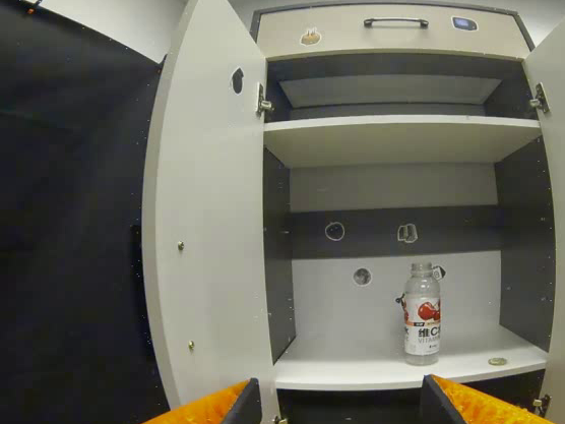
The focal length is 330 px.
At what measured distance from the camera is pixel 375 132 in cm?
51.4

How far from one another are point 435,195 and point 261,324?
0.538 metres

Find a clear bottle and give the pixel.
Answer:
[421, 315]

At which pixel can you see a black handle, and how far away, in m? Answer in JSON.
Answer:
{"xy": [395, 22], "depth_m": 0.505}

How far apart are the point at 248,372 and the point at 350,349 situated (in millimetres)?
313

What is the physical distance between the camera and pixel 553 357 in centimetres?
33.0

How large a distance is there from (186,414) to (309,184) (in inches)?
28.50

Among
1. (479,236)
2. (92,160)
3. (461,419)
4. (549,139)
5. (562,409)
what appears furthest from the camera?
(92,160)

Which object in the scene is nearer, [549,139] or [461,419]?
[461,419]

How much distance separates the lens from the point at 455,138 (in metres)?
0.510

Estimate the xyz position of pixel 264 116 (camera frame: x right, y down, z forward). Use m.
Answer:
(-0.036, -0.189, 0.555)

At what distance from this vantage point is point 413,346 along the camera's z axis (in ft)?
1.600

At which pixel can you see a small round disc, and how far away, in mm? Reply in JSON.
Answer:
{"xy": [497, 361], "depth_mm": 426}

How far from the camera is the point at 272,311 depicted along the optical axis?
0.566 m

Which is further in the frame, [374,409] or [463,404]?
[374,409]

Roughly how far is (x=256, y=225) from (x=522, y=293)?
540 millimetres

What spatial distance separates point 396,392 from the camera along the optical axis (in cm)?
67.5

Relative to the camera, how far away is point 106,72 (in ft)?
2.926

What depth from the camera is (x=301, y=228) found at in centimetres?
80.1

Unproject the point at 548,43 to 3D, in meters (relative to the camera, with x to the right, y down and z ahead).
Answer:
(0.384, -0.322, 0.316)
